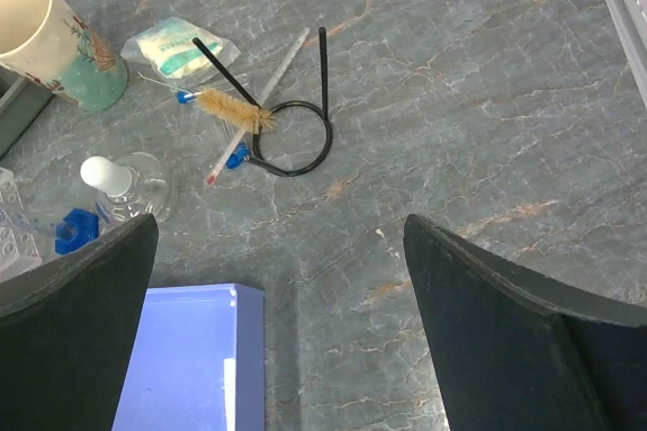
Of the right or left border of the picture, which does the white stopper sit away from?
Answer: right
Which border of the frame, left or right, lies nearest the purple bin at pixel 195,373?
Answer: left
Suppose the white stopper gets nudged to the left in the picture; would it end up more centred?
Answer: no
